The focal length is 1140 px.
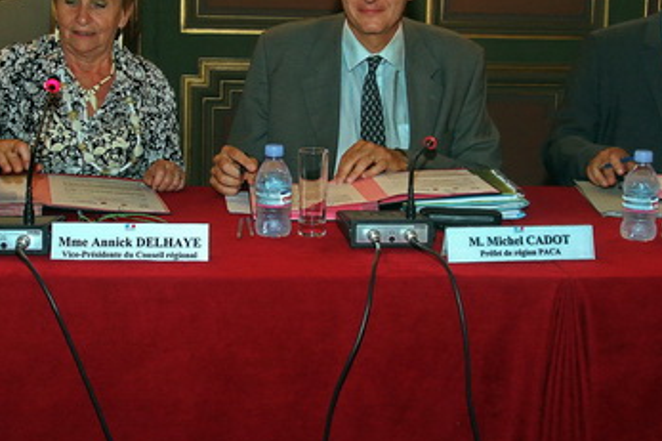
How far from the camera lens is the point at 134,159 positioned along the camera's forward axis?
2695mm

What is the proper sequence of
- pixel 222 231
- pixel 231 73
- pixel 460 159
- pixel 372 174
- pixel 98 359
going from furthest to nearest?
1. pixel 231 73
2. pixel 460 159
3. pixel 372 174
4. pixel 222 231
5. pixel 98 359

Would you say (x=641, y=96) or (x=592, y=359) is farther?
(x=641, y=96)

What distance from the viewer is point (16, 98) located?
2663mm

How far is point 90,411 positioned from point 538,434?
0.65 metres

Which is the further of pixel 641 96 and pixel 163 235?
pixel 641 96

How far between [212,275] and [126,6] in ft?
4.05

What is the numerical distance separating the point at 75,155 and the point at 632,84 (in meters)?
1.42

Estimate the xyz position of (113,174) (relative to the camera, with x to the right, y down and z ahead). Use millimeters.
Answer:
(-505, -108, 2657)

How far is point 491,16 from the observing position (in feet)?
14.3

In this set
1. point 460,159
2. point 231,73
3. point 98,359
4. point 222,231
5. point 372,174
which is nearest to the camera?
point 98,359

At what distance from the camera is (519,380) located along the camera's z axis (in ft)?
5.52

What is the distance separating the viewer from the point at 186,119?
4.26 meters

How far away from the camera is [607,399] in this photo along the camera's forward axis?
1.70 m

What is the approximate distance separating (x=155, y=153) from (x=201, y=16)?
5.20 ft

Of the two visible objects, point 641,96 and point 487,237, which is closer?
point 487,237

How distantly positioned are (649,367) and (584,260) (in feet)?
0.63

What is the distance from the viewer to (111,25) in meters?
2.66

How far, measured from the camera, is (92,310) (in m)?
1.62

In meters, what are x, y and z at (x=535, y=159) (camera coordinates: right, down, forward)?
(0.81, -0.24, 4.46)

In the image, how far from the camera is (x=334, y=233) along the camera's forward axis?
1906mm

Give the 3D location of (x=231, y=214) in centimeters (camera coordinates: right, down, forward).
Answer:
(-18, -1, 208)

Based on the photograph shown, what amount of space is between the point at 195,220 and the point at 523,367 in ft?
2.20
